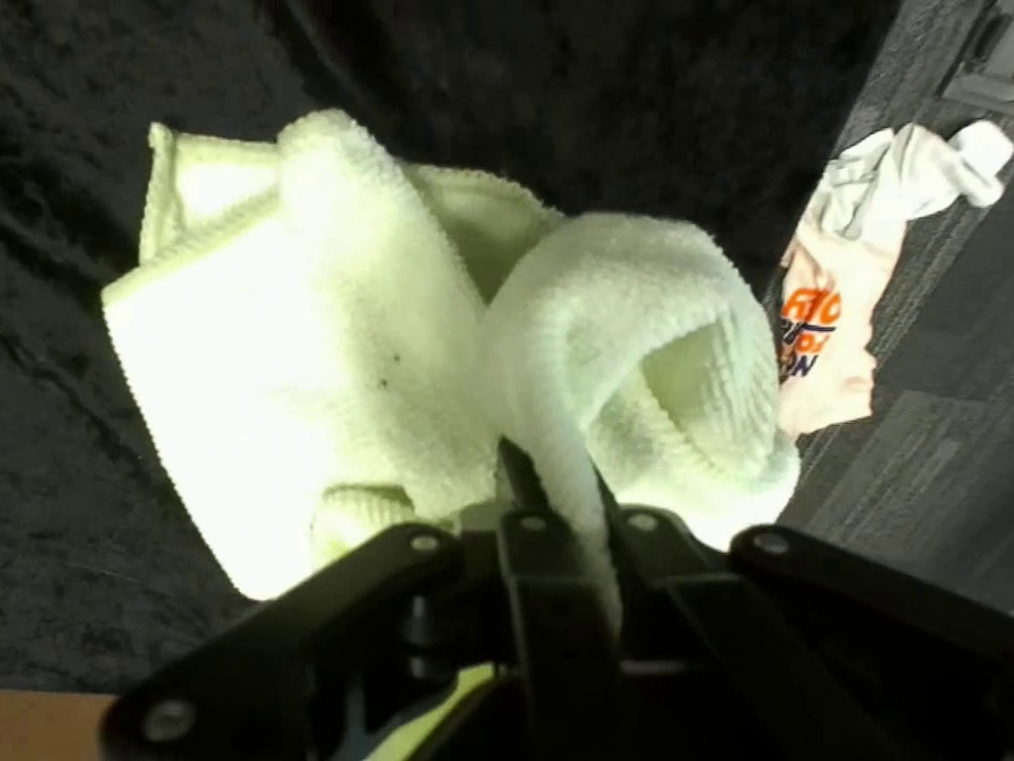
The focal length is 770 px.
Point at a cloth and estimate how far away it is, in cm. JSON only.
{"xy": [303, 329], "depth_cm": 19.6}
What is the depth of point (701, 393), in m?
0.168
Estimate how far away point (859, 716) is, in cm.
7.7
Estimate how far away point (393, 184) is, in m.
0.172
